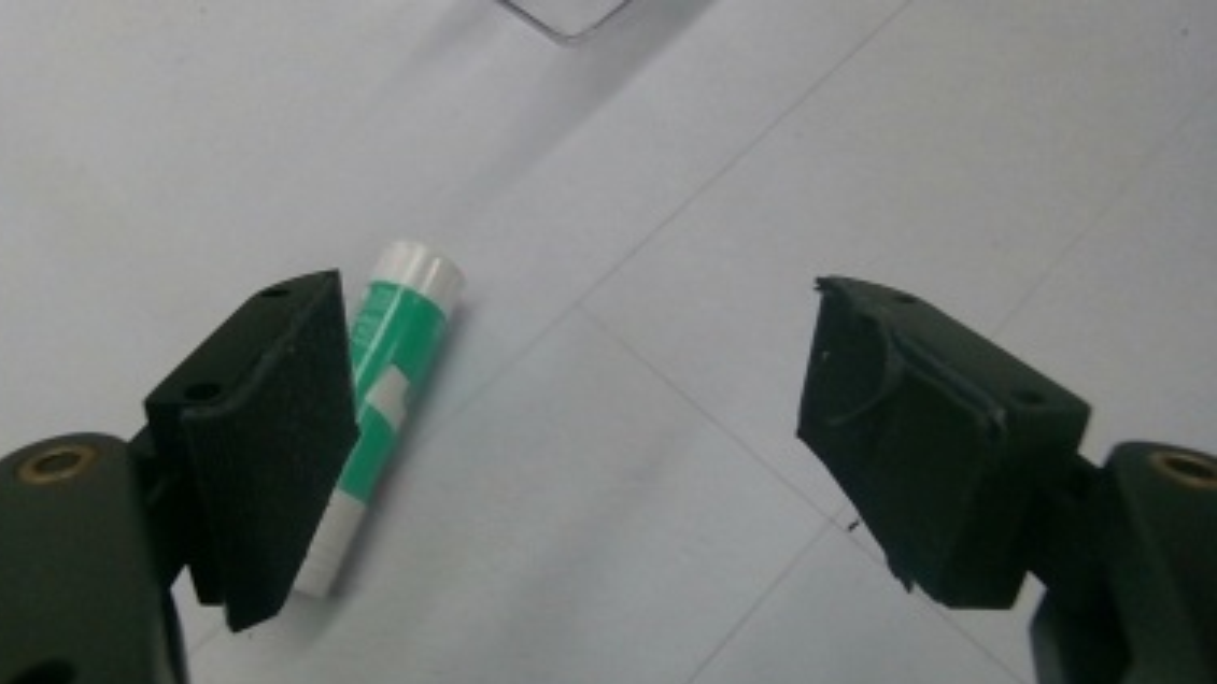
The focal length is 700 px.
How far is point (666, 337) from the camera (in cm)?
20.1
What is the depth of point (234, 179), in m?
0.24
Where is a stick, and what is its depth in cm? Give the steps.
Location: (392, 362)
Endpoints: (304, 592), (428, 250)
Size in the image = √((428 - 304)² + (592 - 250)²) = 364 px
Physical size ≈ 9.4 cm
Depth = focal length × physical size / size in the image = 700 × 9.4 / 364 = 18.1 cm
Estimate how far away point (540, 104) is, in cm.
23.8
